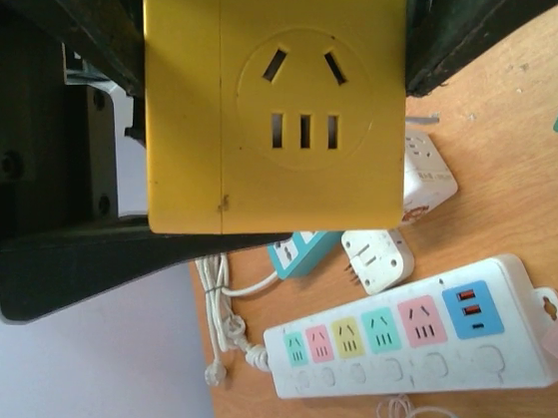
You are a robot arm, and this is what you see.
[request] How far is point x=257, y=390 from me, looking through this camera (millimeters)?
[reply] In camera coordinates, point x=257, y=390 has a depth of 540 millimetres.
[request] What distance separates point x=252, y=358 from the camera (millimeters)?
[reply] In this image, the depth of point x=252, y=358 is roughly 492 millimetres.
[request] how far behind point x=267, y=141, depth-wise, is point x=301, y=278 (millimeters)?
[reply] The additional distance from the camera to point x=301, y=278, beyond point x=267, y=141, is 362 millimetres.
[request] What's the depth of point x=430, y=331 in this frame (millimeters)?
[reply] The estimated depth of point x=430, y=331 from the camera is 280 millimetres.
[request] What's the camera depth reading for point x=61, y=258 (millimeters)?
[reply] The depth of point x=61, y=258 is 100 millimetres.
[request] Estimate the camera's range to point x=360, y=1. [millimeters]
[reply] In this image, the depth of point x=360, y=1 is roughly 86 millimetres.
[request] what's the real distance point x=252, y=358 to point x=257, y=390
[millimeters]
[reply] The actual distance between point x=252, y=358 and point x=257, y=390 is close to 80 millimetres.
